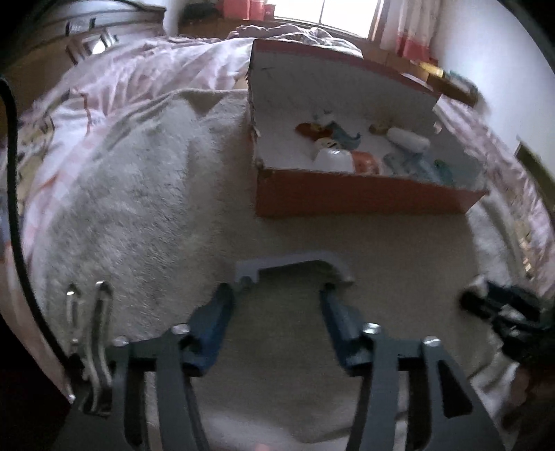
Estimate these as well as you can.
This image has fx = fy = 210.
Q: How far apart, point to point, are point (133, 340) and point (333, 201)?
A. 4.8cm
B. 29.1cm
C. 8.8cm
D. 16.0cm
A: D.
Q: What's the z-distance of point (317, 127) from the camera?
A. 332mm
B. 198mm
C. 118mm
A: B.
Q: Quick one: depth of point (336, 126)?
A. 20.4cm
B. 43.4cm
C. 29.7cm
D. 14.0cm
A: A.
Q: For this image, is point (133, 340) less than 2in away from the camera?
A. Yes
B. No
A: B.
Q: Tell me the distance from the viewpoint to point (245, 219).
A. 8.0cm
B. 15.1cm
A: B.
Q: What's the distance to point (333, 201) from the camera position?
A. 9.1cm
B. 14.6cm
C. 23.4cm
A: B.
